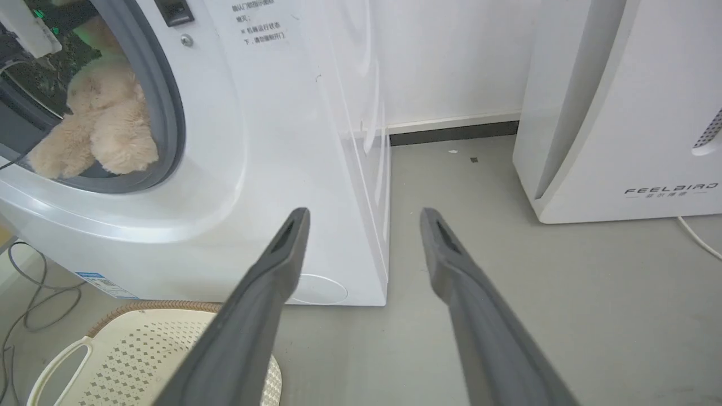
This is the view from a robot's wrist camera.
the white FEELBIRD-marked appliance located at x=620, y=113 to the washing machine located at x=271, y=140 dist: 44.2 cm.
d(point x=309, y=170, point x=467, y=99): 60.3 cm.
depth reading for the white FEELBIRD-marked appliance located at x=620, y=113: 35.3 cm.
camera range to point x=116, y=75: 28.0 cm.
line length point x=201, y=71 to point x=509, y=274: 55.0 cm.
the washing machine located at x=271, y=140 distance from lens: 24.8 cm.
